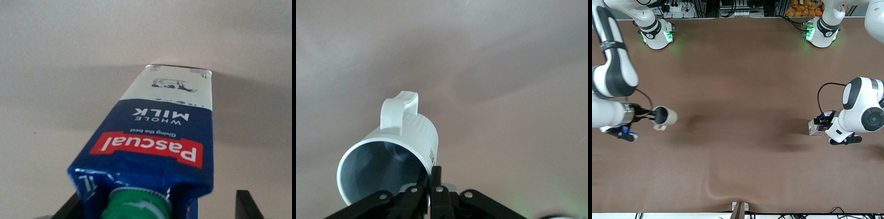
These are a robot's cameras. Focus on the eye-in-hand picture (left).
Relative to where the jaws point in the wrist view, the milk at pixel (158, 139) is 0.050 m up.
